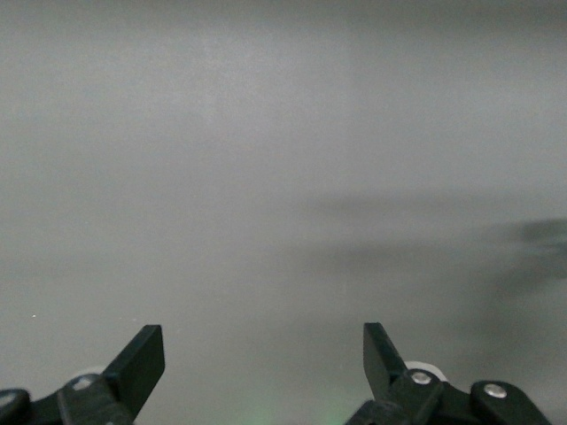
Seen from the camera, which is farther off, the spot at pixel 340,139 or the spot at pixel 109,347?
The spot at pixel 109,347.
Which sits in front relative to the camera, the spot at pixel 305,320 or the spot at pixel 497,69?
The spot at pixel 497,69.
What distance separates the spot at pixel 152,203 from the camera? Use millimeters.
Approx. 562mm.
How far are the spot at pixel 109,347 and the spot at pixel 305,320 from each other? Use millimeters.
Approx. 369mm.
How much distance separates the camera from the spot at pixel 52,379? Use millimeters.
Approx. 656mm.
Determine the distance from the spot at pixel 52,379 to the spot at pixel 497,69. Use millimeters.
Approx. 938mm.
